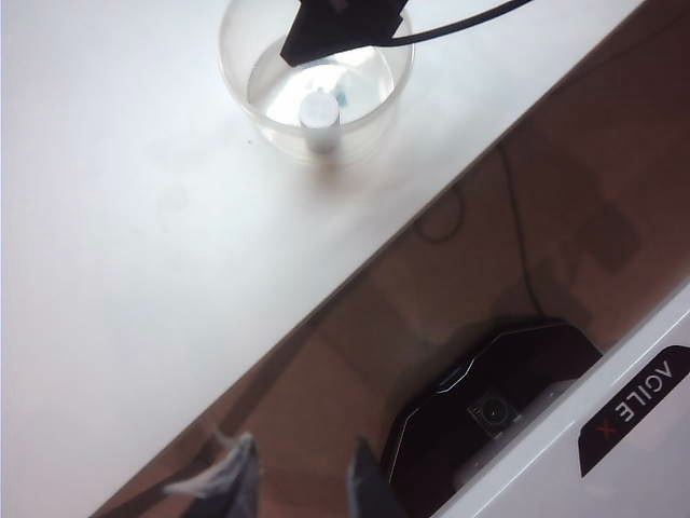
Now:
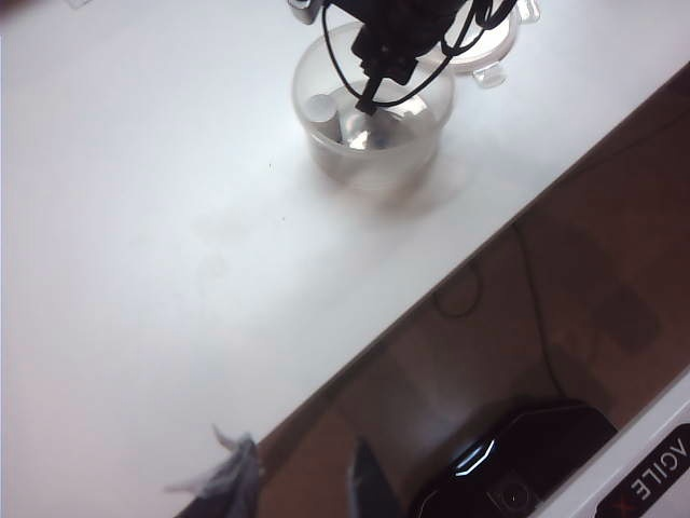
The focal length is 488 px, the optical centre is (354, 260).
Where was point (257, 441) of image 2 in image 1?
[234, 381]
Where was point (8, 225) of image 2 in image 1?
out of view
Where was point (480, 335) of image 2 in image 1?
[462, 258]
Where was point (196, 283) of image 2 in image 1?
[157, 217]
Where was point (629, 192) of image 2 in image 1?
[616, 105]
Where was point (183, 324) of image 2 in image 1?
[147, 262]
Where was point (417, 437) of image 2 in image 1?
[400, 359]
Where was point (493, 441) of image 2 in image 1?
[473, 361]
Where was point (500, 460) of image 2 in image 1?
[480, 378]
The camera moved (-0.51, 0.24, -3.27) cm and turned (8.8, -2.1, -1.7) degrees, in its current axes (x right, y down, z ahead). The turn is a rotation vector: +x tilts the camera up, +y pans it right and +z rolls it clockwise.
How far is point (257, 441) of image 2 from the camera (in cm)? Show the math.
In image 1: (234, 381)
Lens distortion: small
Without the rotation = (234, 381) rotated by (-8.8, 2.1, 1.7) degrees = (242, 459)
Disparity in y = 459 - 441 = 18 px
Pixels from centre = 459 - 260 = 199 px
Depth = (focal length * move down - pixels from centre * move ahead) / disparity = (488 * 0.24 - 199 * (-3.27)) / 18 = (117.12 - (-650.73)) / 18 = 767.85 / 18 = 42.7 cm
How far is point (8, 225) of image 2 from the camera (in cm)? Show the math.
In image 1: out of view, so can't triangulate
Depth by eye ≈ 49.3 cm
